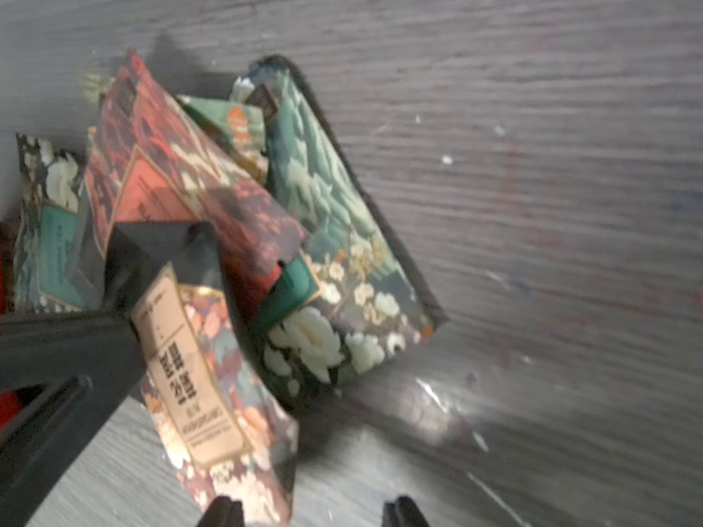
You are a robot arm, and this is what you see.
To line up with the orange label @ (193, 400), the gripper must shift left.
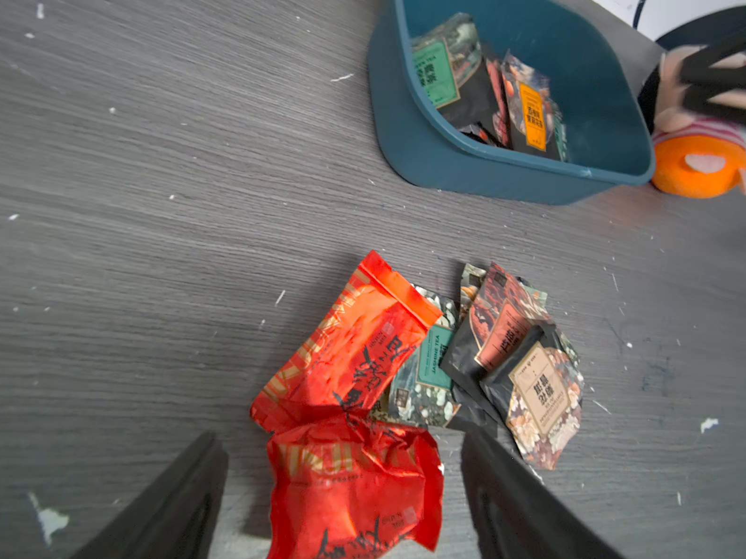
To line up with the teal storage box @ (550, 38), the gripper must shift right.
